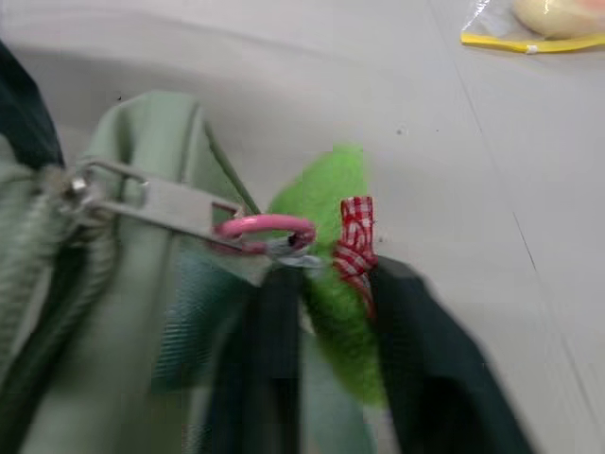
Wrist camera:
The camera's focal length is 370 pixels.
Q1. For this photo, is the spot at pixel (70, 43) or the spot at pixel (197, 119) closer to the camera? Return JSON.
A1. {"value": "spot at pixel (197, 119)"}

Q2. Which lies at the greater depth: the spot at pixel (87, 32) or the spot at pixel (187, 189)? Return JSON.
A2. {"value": "spot at pixel (87, 32)"}

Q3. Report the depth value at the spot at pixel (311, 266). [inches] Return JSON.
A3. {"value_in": 3.6}

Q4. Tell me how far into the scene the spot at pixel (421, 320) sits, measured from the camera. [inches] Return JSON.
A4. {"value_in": 2.7}

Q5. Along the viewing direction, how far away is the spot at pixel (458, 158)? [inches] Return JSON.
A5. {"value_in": 11.5}

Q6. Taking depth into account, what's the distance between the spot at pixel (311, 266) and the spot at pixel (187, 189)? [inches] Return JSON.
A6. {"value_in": 1.3}

